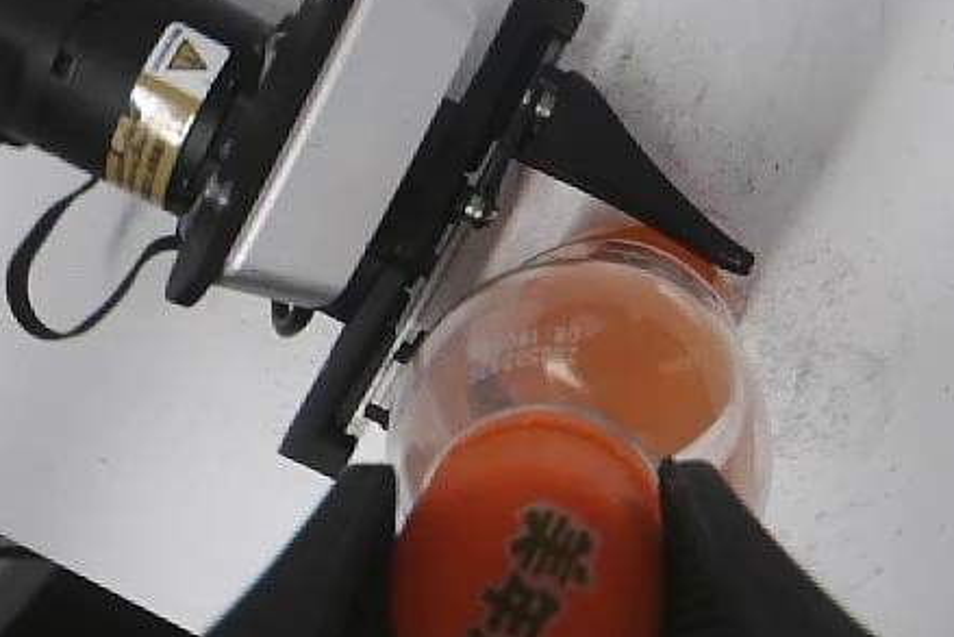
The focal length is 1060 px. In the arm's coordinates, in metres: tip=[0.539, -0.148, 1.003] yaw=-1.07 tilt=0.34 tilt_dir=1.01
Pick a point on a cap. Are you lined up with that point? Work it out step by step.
Cap: at (529, 546)
Where the gripper would land: (531, 550)
Offset right in the picture ~ 0.002 m
Offset up in the picture ~ 0.006 m
Picture right, in the arm's axes = (cos(yaw), sin(yaw)) = (cos(-1.07), sin(-1.07)) = (0.480, -0.877)
Picture up, in the arm's axes = (-sin(yaw), cos(yaw)) = (0.877, 0.480)
Move = offset right * picture right + offset up * picture up = 0.002 * (0.480, -0.877) + 0.006 * (0.877, 0.480) = (0.006, 0.001) m
Goal = tip + move = (0.539, -0.148) + (0.006, 0.001) = (0.545, -0.147) m
Length of the move = sqrt(0.006**2 + 0.001**2) = 0.006 m
Lined up (within 0.02 m)? 0.006 < 0.02, so yes
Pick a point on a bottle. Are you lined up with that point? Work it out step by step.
Bottle: at (592, 366)
Where the gripper would land: (531, 550)
Offset right in the picture ~ 0.005 m
Offset up in the picture ~ 0.017 m
Picture right, in the arm's axes = (cos(yaw), sin(yaw)) = (cos(-1.07), sin(-1.07)) = (0.480, -0.877)
Picture up, in the arm's axes = (-sin(yaw), cos(yaw)) = (0.877, 0.480)
Move = offset right * picture right + offset up * picture up = 0.005 * (0.480, -0.877) + 0.017 * (0.877, 0.480) = (0.017, 0.004) m
Goal = tip + move = (0.539, -0.148) + (0.017, 0.004) = (0.556, -0.144) m
Length of the move = sqrt(0.017**2 + 0.004**2) = 0.017 m
Lined up (within 0.02 m)? 0.017 < 0.02, so yes
